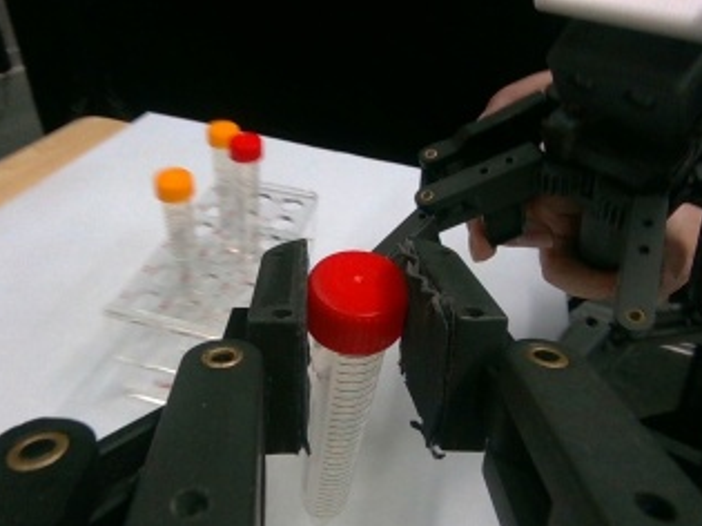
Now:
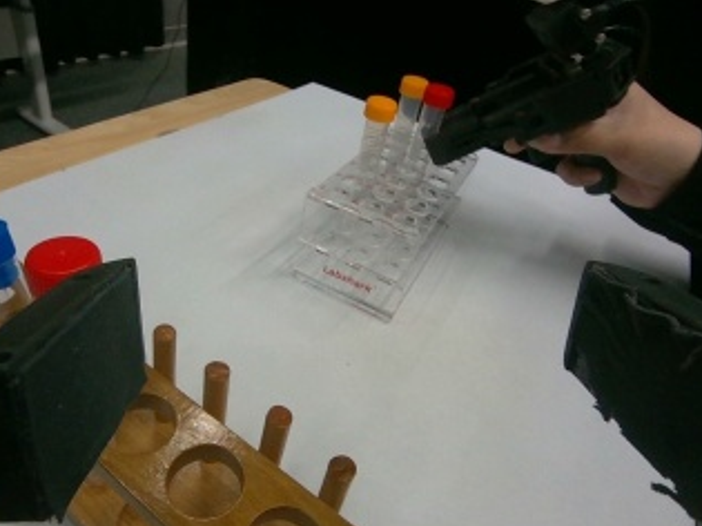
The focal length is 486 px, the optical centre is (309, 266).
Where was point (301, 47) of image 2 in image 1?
[152, 56]
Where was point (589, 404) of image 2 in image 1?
[476, 466]
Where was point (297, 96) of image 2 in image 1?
[133, 135]
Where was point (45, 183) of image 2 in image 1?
out of view
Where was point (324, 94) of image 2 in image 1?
[165, 126]
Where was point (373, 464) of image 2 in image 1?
out of view
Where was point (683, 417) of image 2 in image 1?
on the gripper
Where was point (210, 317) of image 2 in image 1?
hidden
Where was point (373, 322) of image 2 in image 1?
hidden
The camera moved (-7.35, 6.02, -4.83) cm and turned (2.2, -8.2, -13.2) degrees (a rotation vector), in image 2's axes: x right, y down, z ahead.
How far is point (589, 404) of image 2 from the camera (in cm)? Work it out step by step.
In image 1: (476, 466)
Lens distortion: small
Corrected for the turn = (476, 466) rotated by (-2.2, 8.2, 13.2) degrees = (504, 544)
Shift in y = 544 - 404 = 140 px
Pixels from centre = 544 - 266 = 278 px
Depth = (focal length × move down - pixels from centre × move ahead) / shift = (486 × 6.02 - 278 × (-4.83)) / 140 = (2925.72 - (-1342.74)) / 140 = 4268.46 / 140 = 30.5 cm
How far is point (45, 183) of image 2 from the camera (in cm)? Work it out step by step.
In image 1: out of view, so can't triangulate
Estimated depth ≈ 40.0 cm
